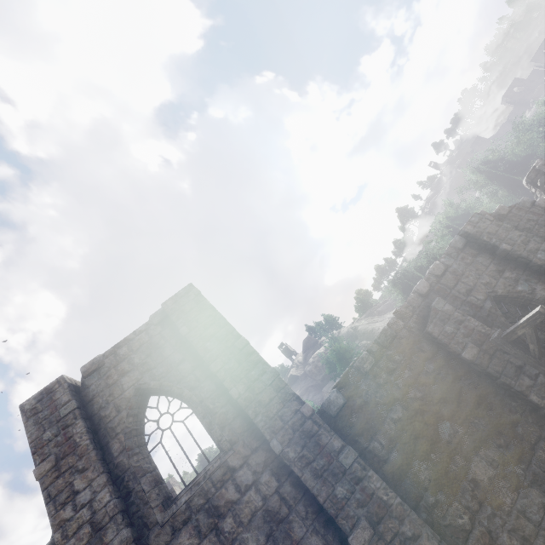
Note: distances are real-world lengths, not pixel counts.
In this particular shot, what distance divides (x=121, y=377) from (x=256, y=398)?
4352 mm

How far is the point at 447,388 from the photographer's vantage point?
24.3 feet

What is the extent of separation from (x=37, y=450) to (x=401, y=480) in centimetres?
918

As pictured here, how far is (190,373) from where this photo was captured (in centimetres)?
827

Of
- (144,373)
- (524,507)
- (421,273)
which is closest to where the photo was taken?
(524,507)

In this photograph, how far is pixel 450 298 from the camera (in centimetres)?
902

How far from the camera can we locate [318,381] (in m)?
71.9

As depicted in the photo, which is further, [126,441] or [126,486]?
[126,441]

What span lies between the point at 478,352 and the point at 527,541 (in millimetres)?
3894

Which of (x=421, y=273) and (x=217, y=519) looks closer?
(x=217, y=519)

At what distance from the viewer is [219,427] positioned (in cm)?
731

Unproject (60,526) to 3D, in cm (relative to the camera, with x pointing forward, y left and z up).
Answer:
(611, 476, -570)

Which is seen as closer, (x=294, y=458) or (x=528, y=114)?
(x=294, y=458)

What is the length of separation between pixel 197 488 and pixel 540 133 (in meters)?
43.1

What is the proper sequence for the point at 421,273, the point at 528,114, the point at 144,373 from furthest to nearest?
the point at 528,114 → the point at 421,273 → the point at 144,373

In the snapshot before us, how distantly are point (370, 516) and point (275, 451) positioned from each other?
2313mm

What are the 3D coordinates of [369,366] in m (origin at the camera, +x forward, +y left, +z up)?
(7.86, -2.79, -2.71)

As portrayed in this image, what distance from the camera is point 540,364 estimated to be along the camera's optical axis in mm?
6211

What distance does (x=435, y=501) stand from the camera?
6094 mm

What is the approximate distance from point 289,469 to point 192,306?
5.52 metres

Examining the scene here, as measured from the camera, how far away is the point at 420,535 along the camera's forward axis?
18.2ft

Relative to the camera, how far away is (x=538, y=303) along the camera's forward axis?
29.0 ft

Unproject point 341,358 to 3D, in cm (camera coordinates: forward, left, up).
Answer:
(4025, -1013, -1277)
